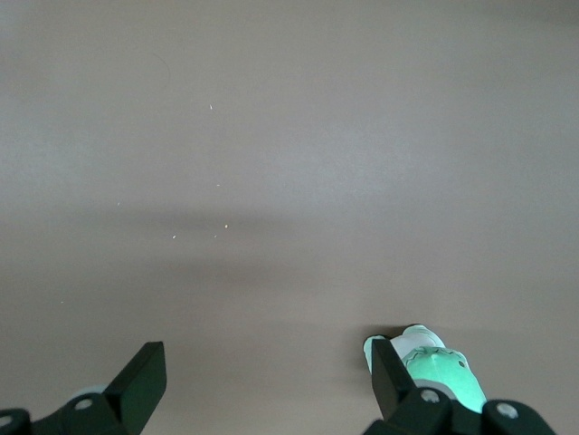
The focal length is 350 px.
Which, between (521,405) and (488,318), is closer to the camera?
(521,405)

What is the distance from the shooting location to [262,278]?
54.2 centimetres

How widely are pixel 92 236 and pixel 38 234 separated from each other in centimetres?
8.5

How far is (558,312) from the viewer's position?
54.7 cm

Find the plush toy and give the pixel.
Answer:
[440,368]

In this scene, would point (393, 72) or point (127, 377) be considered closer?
point (127, 377)

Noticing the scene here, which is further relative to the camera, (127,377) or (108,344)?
(108,344)

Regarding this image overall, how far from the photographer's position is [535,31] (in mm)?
510

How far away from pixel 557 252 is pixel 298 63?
49.1 cm

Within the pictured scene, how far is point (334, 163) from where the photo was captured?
527 mm

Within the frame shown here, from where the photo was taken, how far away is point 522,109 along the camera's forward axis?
0.520m

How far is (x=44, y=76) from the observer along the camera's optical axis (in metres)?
0.515

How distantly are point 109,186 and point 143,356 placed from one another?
0.456 meters

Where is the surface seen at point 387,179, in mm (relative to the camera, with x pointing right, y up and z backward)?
(145, 59, -529)

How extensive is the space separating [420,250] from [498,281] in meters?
0.135

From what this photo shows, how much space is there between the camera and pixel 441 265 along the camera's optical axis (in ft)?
1.772

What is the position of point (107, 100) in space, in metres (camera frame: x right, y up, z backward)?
(-0.276, 0.177, -0.519)

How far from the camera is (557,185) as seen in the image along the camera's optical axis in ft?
1.737
